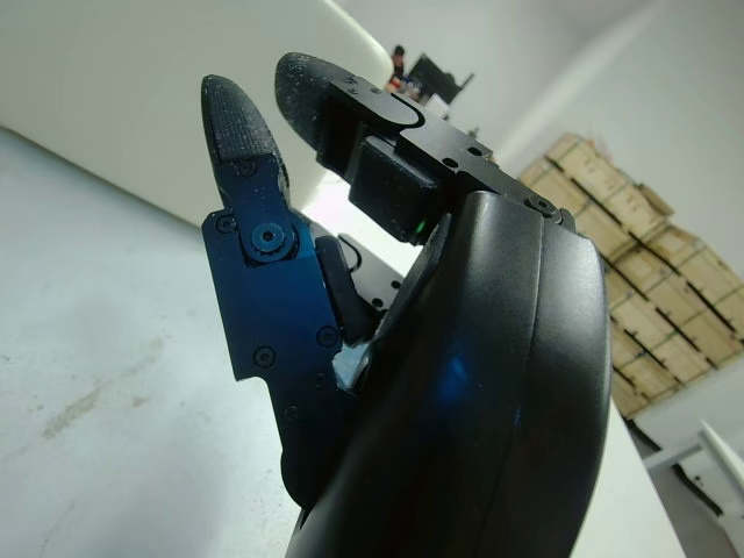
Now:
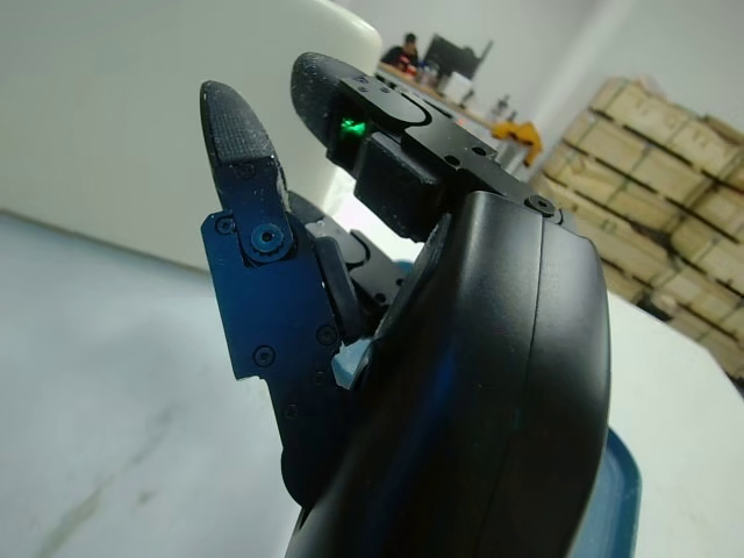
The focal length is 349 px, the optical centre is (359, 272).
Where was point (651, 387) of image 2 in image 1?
hidden
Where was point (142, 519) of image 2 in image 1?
[135, 418]
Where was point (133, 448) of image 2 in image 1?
[129, 361]
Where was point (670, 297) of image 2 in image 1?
hidden
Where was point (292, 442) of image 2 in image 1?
on the gripper
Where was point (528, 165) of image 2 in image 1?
hidden
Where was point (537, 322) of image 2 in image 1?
on the gripper
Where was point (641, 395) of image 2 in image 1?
hidden
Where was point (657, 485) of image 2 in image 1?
hidden
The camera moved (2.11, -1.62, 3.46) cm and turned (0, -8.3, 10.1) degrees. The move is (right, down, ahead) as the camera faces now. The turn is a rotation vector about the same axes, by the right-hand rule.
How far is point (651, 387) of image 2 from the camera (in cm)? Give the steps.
Same point in image 1: hidden, so can't triangulate
Depth by eye ≈ 41.9 cm
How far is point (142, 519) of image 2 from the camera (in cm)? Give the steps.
Same point in image 1: (135, 418)
Lens distortion: small
Without the rotation = (135, 418) rotated by (0, 8.3, -10.1) degrees = (227, 438)
Shift in x = 227 − 142 = 85 px
Pixels from centre = 227 − 359 = -132 px
Depth = (focal length × move right − pixels from centre × move ahead) ÷ shift = (349 × 2.11 − (-132) × 3.46) ÷ 85 = (736.39 − (-456.72)) ÷ 85 = 1193.11 ÷ 85 = 14.0 cm
